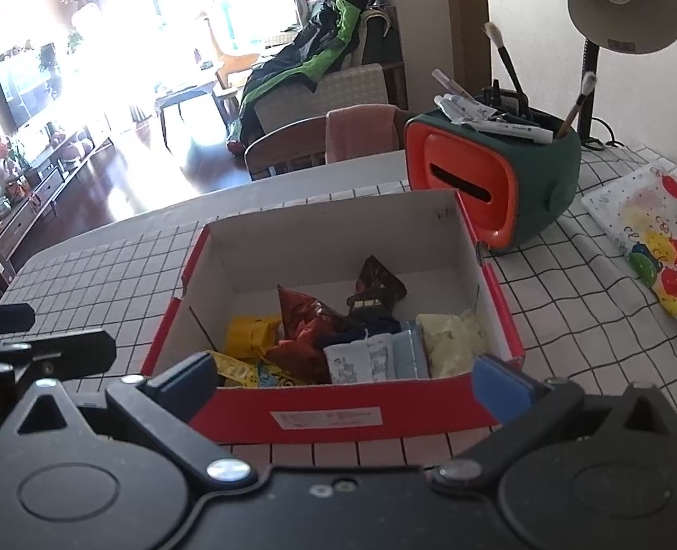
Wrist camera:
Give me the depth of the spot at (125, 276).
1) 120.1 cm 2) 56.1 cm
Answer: 2
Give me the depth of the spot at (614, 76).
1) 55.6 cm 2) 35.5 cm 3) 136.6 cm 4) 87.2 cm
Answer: 1
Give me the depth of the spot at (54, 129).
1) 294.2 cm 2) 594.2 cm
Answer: 1
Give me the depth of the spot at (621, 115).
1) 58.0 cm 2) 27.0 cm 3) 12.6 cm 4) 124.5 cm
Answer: 1
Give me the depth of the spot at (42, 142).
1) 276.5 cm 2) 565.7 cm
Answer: 1
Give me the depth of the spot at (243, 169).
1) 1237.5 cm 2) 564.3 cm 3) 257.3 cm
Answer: 3
